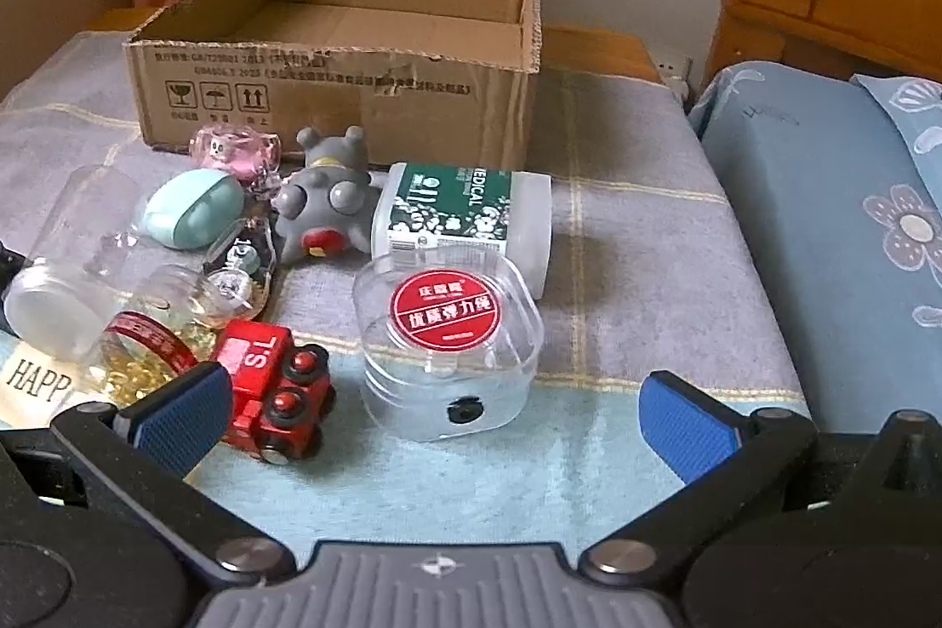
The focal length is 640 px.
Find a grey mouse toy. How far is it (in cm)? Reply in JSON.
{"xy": [324, 206], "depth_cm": 31.1}
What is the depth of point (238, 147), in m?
0.364
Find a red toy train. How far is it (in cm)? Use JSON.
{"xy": [282, 383], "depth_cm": 23.9}
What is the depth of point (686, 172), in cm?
41.2
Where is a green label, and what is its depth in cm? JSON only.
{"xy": [442, 206], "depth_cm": 30.1}
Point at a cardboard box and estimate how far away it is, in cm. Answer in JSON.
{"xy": [272, 56], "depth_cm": 34.4}
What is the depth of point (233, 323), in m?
0.257
